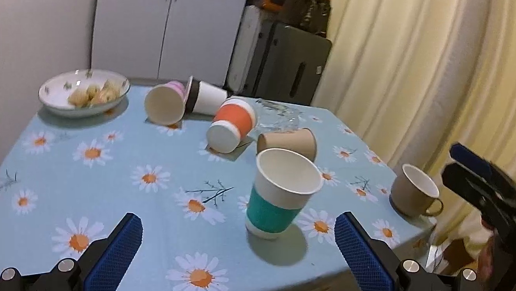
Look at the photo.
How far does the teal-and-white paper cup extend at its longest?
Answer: 10.2cm
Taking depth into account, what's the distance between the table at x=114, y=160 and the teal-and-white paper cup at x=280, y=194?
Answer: 23.9cm
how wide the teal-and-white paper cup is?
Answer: 6.1cm
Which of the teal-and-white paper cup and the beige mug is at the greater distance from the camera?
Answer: the beige mug
